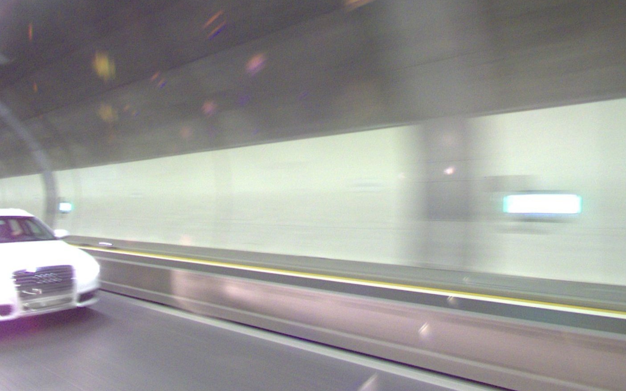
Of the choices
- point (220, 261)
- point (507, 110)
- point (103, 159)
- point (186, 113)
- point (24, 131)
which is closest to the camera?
point (507, 110)

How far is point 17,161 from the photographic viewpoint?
22.7 m

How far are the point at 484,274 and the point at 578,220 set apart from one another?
5.79 feet

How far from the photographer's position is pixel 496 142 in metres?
8.80

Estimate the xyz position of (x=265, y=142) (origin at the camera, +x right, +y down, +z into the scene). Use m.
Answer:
(-1.34, -1.43, 12.20)

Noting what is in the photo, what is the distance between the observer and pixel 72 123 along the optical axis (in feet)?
57.1

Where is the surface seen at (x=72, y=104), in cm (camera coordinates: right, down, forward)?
(-920, -338, 1633)

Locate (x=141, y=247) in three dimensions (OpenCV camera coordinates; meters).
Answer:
(-5.66, 1.67, 14.24)

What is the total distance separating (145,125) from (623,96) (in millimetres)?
13047

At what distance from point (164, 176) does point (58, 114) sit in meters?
6.27

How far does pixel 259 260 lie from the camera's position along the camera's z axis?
35.6 ft

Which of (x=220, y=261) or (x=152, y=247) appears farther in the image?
(x=152, y=247)

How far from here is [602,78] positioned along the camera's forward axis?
757 cm

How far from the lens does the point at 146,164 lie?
1587 centimetres

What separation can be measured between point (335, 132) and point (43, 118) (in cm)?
1432

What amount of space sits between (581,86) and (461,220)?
304cm

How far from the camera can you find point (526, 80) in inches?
324

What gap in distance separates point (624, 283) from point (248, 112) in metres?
8.85

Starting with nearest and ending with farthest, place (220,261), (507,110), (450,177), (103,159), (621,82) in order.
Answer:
(621,82) < (507,110) < (450,177) < (220,261) < (103,159)

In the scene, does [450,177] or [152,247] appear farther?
[152,247]

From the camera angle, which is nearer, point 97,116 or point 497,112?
point 497,112

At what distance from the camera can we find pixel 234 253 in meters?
12.1

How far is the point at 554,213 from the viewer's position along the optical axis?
26.9 feet
